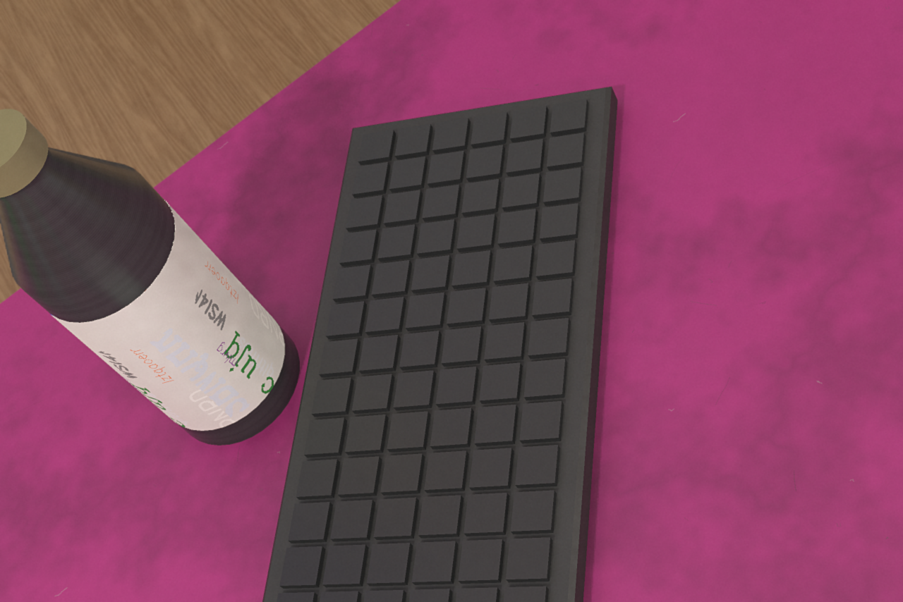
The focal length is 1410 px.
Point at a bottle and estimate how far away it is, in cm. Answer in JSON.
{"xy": [140, 288], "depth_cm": 53.7}
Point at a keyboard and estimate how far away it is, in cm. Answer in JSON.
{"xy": [455, 362], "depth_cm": 58.2}
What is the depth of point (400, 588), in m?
0.538
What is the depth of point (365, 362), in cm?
59.8
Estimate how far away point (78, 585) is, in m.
0.615
